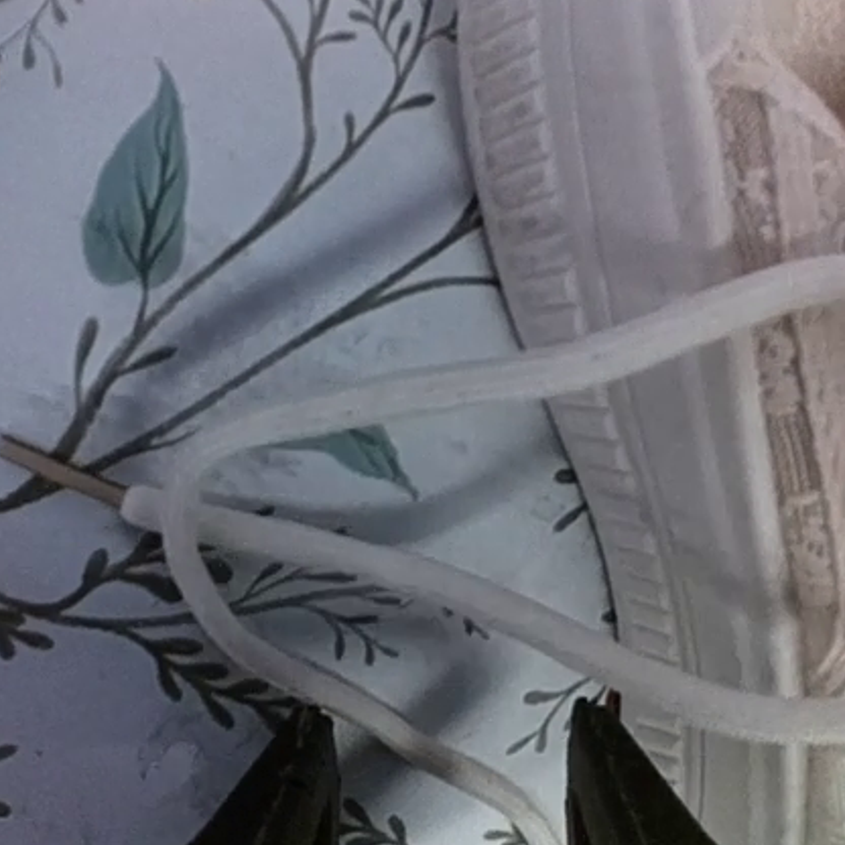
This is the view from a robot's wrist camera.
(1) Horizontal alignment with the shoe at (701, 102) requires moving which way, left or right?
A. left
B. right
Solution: B
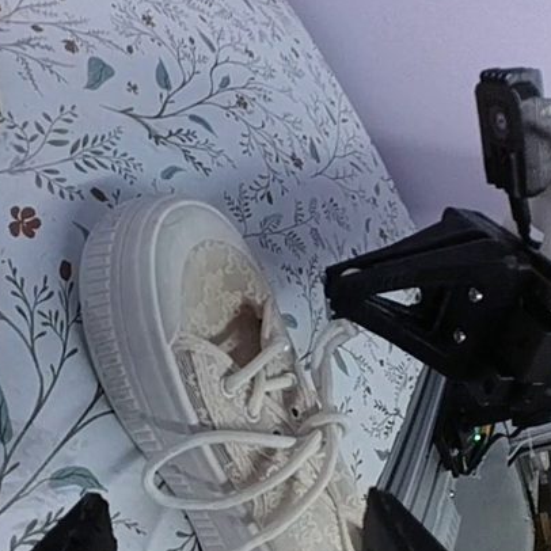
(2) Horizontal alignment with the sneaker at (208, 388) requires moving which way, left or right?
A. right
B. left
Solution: B
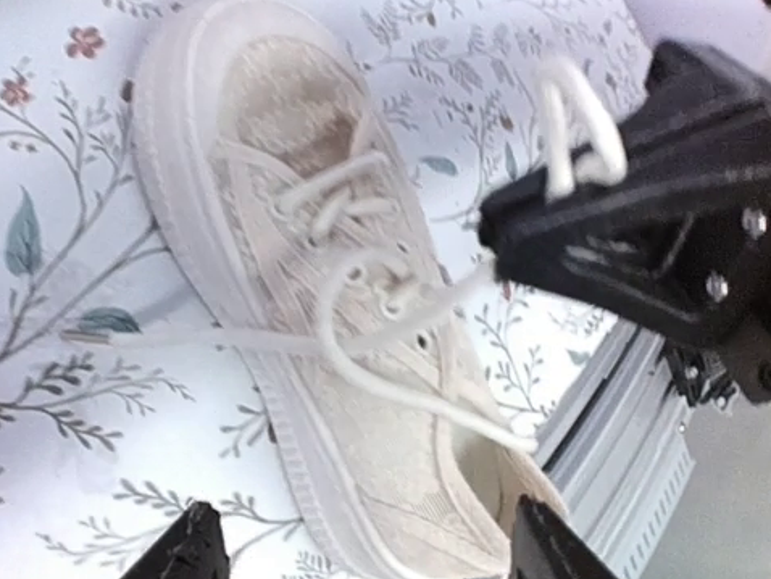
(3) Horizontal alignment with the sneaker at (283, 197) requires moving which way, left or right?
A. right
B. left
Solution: B
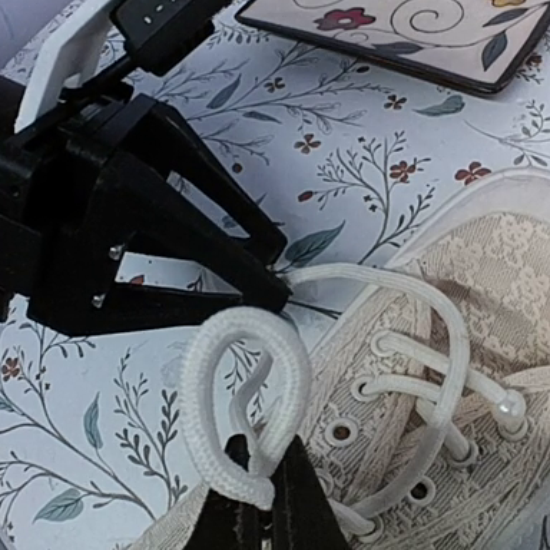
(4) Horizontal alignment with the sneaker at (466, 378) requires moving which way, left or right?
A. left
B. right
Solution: B
